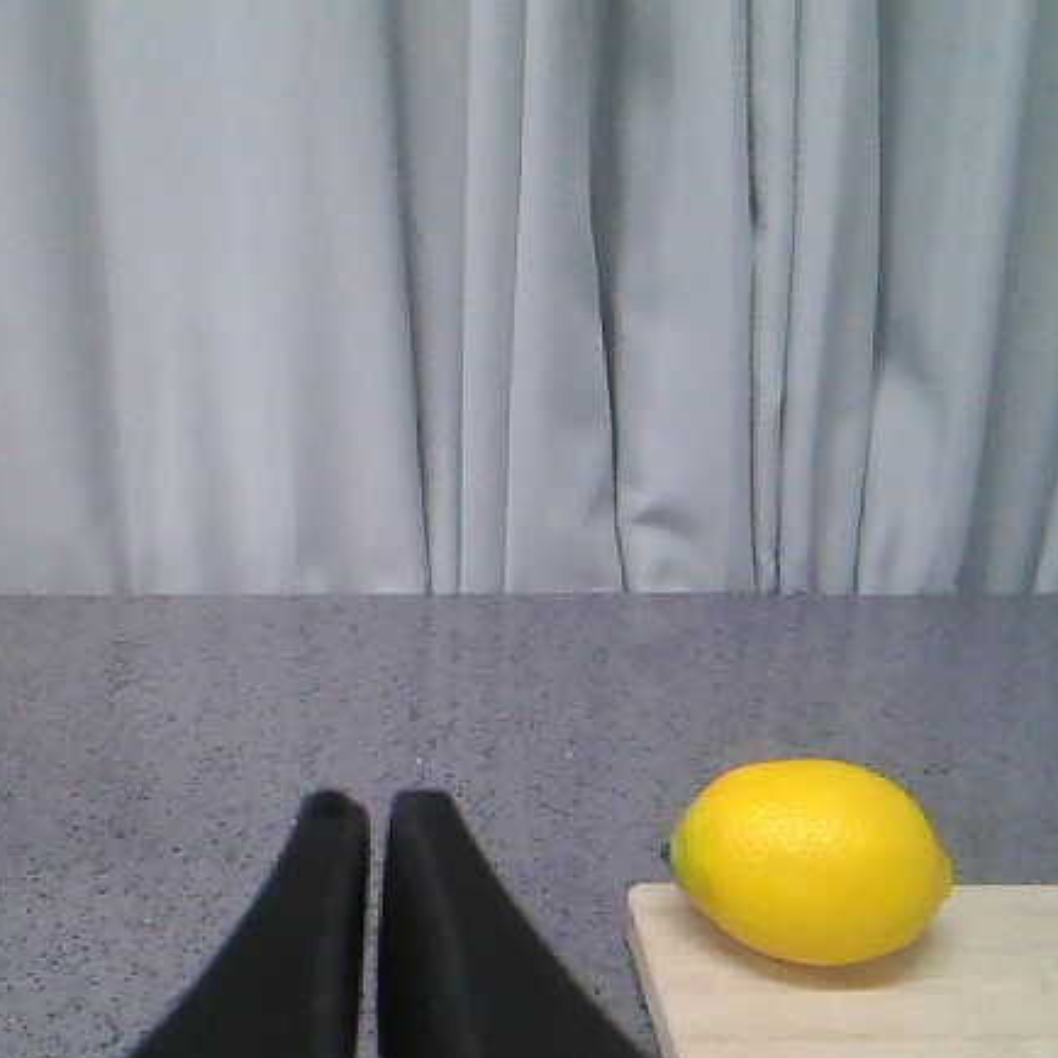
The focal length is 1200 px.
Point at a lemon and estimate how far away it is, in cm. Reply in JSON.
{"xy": [813, 859], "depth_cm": 38.4}
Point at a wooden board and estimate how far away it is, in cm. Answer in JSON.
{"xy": [993, 1047], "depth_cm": 37.6}
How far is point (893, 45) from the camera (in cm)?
67.7
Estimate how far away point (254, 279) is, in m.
0.696
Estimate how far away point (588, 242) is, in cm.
69.2
